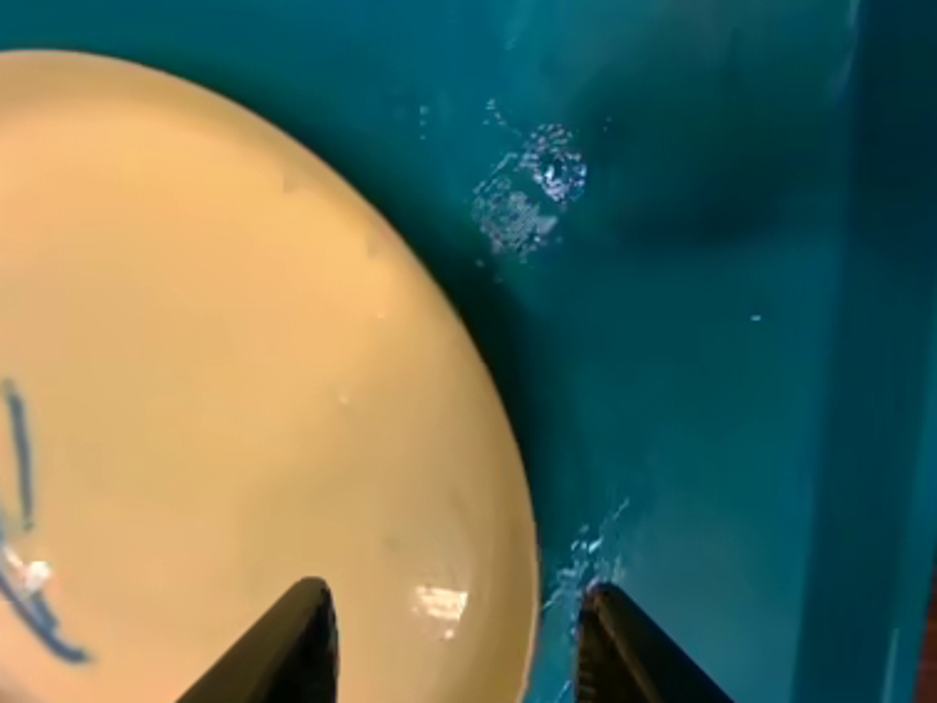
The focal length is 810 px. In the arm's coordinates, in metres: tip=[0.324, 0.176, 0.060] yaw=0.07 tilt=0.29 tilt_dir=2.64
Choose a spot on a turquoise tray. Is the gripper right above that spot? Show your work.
Turquoise tray: pixel (644, 85)
Going straight down, the gripper lands at: (536, 422)
Error right in the image ≈ 0.016 m
Error up in the image ≈ 0.063 m
Image right, in the arm's axes = (cos(yaw), sin(yaw)) = (cos(0.07), sin(0.07)) = (0.998, 0.070)
Image up, in the arm's axes = (-sin(yaw), cos(yaw)) = (-0.070, 0.998)
Move = error right * image right + error up * image up = 0.016 * (0.998, 0.070) + 0.063 * (-0.070, 0.998) = (0.012, 0.064) m
New position = tip + move = (0.324, 0.176) + (0.012, 0.064) = (0.336, 0.240) m
Distance to move = sqrt(0.012^2 + 0.064^2) = 0.065 m
Lined up (within 0.02 m)? 0.065 >= 0.02, so no
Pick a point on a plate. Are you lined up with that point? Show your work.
Plate: pixel (120, 398)
Going straight down, the gripper lands at: (536, 422)
Error right in the image ≈ -0.093 m
Error up in the image ≈ -0.005 m, after correcting for the viewing angle (in raw pixels, the point is above the landing spot)
Image right, in the arm's axes = (cos(yaw), sin(yaw)) = (cos(0.07), sin(0.07)) = (0.998, 0.070)
Image up, in the arm's axes = (-sin(yaw), cos(yaw)) = (-0.070, 0.998)
Move = error right * image right + error up * image up = -0.093 * (0.998, 0.070) + (-0.005) * (-0.070, 0.998) = (-0.092, -0.011) m
New position = tip + move = (0.324, 0.176) + (-0.092, -0.011) = (0.232, 0.165) m
Distance to move = sqrt((-0.092)^2 + (-0.011)^2) = 0.093 m
Lined up (within 0.02 m)? 0.093 >= 0.02, so no
